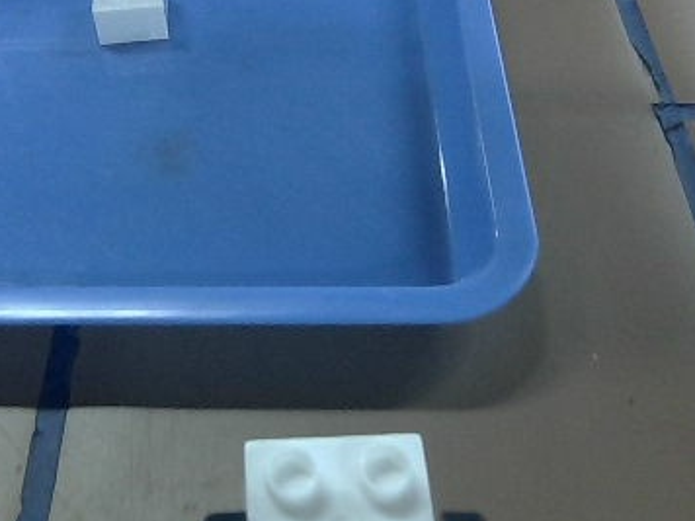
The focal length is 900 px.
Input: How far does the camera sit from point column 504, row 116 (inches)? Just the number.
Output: 13.5
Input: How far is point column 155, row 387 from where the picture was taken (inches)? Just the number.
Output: 11.9
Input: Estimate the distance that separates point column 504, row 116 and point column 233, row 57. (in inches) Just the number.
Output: 5.3
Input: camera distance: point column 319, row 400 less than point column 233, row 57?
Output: Yes
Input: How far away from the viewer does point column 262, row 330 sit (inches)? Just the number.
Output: 12.5
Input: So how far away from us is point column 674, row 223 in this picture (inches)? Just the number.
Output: 14.0
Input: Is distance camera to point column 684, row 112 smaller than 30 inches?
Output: Yes
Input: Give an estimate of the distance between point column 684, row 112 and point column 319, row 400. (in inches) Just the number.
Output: 8.2
